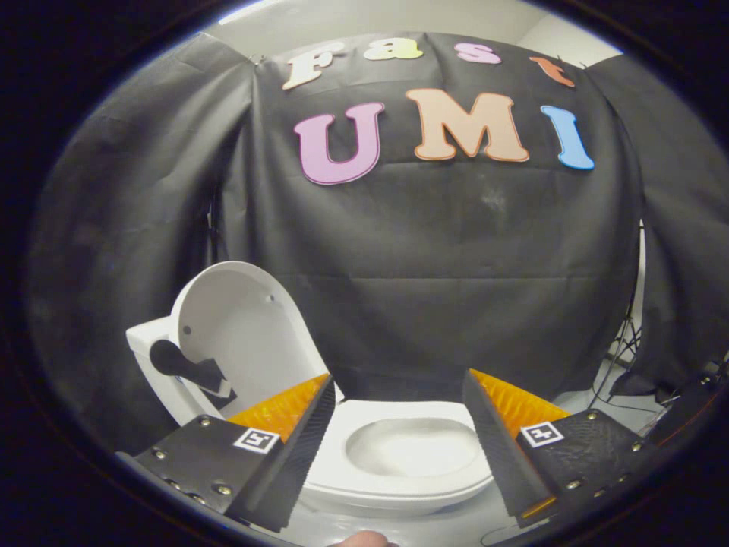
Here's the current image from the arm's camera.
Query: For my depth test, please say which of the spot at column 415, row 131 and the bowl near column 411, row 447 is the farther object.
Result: The spot at column 415, row 131
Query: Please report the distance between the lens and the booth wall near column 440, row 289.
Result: 680 millimetres
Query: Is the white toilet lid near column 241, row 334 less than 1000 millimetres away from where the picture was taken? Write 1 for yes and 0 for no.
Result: 1
